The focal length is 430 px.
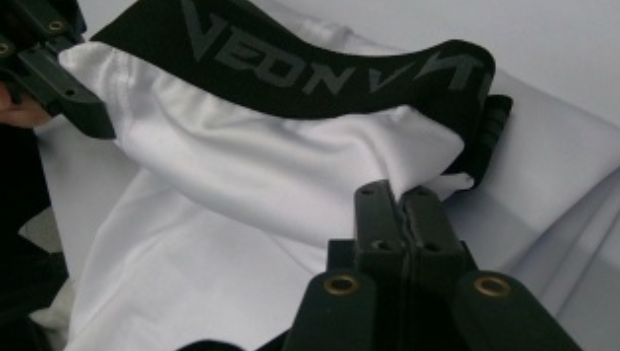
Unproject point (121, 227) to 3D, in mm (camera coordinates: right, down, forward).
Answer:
(-96, 27, 227)

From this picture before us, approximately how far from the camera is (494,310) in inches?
2.39

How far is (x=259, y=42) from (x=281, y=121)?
43 mm

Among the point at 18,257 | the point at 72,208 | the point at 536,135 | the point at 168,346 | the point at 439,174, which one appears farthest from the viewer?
the point at 18,257

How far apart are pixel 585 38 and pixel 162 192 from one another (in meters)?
0.207

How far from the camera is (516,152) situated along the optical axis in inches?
5.67

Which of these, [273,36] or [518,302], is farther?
[273,36]

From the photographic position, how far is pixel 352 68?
0.518ft

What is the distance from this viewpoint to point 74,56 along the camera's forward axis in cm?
16.9

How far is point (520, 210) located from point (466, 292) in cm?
8.2

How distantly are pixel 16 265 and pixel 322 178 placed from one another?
1.798ft

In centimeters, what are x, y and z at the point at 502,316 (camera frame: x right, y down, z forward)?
(2.8, 2.0, 5.9)

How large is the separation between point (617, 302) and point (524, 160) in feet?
0.172

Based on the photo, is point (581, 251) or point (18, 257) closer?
point (581, 251)

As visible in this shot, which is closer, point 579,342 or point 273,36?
point 579,342

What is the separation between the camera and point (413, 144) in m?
0.106

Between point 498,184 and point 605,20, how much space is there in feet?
0.247

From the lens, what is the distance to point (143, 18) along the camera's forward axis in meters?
0.161

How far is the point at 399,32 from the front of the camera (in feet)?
0.668

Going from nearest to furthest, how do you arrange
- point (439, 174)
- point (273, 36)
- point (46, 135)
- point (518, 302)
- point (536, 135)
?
point (518, 302), point (439, 174), point (536, 135), point (273, 36), point (46, 135)

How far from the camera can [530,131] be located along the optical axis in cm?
14.5

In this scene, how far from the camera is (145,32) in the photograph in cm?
16.0

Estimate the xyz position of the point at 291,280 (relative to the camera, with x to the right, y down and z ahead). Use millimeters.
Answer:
(-7, 42, 171)
